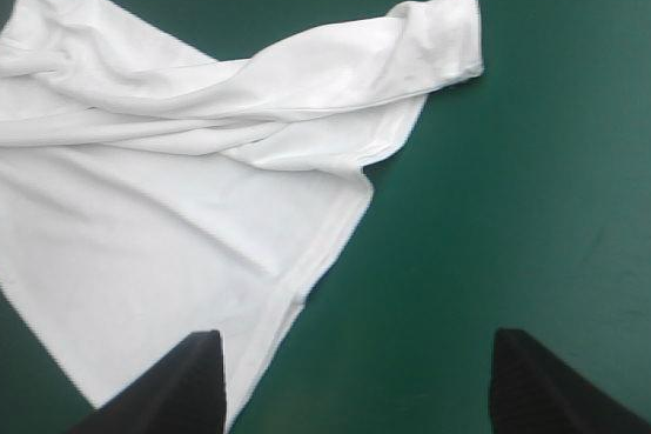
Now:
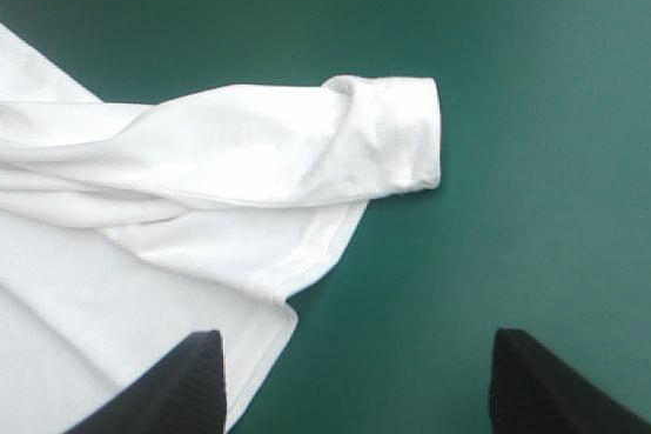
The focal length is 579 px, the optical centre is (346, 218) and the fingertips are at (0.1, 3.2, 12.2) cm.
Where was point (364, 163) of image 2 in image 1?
[420, 64]
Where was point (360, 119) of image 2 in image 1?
[414, 31]
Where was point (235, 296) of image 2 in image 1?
[326, 181]
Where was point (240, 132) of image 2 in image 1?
[324, 59]
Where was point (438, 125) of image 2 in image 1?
[478, 24]
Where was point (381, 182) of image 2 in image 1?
[434, 78]
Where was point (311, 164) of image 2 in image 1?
[379, 71]
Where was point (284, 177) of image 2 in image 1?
[359, 86]
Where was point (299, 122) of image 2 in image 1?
[369, 43]
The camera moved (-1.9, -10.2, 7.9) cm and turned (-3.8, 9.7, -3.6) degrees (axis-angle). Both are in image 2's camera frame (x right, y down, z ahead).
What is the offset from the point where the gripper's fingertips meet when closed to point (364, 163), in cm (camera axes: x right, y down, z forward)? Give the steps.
Same point in image 1: (420, 64)
Lens distortion: small
Without the rotation = (420, 64) rotated by (3.8, -9.7, 3.6) degrees = (333, 26)
Parallax in y = 26 - 163 = -137 px
Pixels from centre = 26 - 218 = -192 px
Depth = (focal length * move down - pixels from centre * move ahead) / parallax = (579 * (-10.2) - (-192) * 7.9) / (-137) = (-5905.8 - (-1516.8)) / (-137) = -4389 / (-137) = 32.0 cm
Right of the camera = (x - centre x) * depth / focal length = (364 - 346) * 32.0 / 579 = 1.0 cm
Down from the camera = (y - centre y) * depth / focal length = (163 - 218) * 32.0 / 579 = -3.0 cm
Offset = (right, down, depth) - fingertips = (1.0, -3.0, 32.0) - (0.1, 3.2, 12.2) = (0.9, -6.2, 19.8) cm
Between the fingers? no
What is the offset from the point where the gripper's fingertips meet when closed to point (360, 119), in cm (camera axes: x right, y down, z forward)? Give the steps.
Same point in image 1: (414, 31)
Lens distortion: small
Without the rotation = (414, 31) rotated by (3.8, -9.7, 3.6) degrees = (329, -9)
Parallax in y = -9 - 119 = -128 px
Pixels from centre = -9 - 218 = -227 px
Depth = (focal length * move down - pixels from centre * move ahead) / parallax = (579 * (-10.2) - (-227) * 7.9) / (-128) = (-5905.8 - (-1793.3)) / (-128) = -4112.5 / (-128) = 32.1 cm
Right of the camera = (x - centre x) * depth / focal length = (360 - 346) * 32.1 / 579 = 0.8 cm
Down from the camera = (y - centre y) * depth / focal length = (119 - 218) * 32.1 / 579 = -5.5 cm
Offset = (right, down, depth) - fingertips = (0.8, -5.5, 32.1) - (0.1, 3.2, 12.2) = (0.7, -8.7, 19.9) cm
Between the fingers? no
